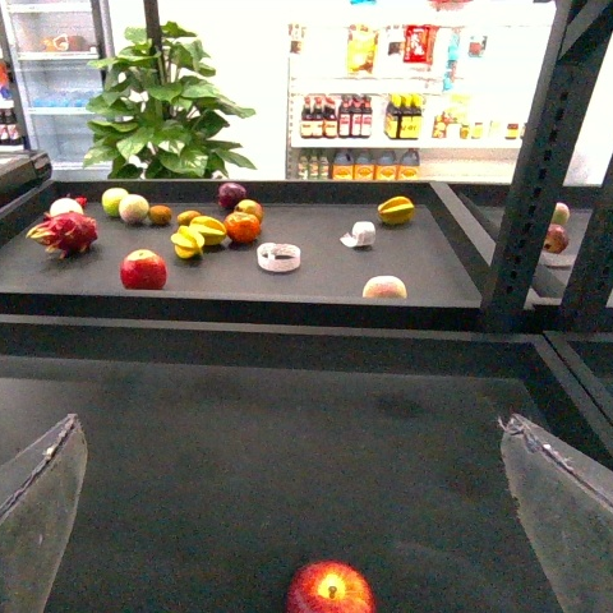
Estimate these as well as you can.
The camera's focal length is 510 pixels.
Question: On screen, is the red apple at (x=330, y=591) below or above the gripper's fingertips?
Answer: below

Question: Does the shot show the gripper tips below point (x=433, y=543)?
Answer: no

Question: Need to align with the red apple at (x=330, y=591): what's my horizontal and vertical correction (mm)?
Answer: right by 69 and down by 359

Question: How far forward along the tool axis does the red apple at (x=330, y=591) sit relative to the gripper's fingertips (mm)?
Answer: 182

